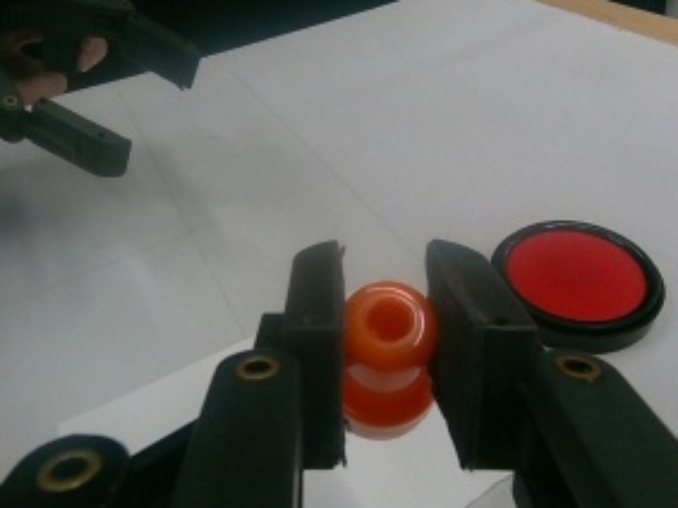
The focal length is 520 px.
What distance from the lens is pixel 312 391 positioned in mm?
74

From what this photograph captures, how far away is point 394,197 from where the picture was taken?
0.294 meters

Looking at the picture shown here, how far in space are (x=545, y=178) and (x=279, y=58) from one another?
269mm

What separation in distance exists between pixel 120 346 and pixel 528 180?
229mm

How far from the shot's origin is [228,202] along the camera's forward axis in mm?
308

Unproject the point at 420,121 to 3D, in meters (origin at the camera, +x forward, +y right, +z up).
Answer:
(0.353, 0.055, 0.090)

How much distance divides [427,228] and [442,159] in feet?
0.216

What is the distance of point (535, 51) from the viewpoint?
415 mm

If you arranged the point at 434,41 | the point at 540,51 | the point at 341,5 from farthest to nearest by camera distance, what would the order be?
the point at 341,5 > the point at 434,41 > the point at 540,51

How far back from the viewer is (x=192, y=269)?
26.8cm

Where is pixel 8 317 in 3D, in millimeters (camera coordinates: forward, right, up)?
(255, -163, -31)

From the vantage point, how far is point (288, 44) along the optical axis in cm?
47.9

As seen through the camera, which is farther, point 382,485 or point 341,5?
point 341,5

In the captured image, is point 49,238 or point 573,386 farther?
point 49,238

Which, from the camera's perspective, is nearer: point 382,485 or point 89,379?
point 382,485

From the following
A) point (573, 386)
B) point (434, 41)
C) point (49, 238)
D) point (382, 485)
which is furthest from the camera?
point (434, 41)

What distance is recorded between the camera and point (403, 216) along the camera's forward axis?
28.1 cm

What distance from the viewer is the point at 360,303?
0.091m

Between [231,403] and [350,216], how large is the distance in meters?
0.229

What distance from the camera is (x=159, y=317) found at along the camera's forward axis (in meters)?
0.245

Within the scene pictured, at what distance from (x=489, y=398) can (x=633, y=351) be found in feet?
0.530

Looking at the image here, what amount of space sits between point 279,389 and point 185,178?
11.42 inches

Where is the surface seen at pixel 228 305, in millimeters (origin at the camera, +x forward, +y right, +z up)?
(246, -52, -24)
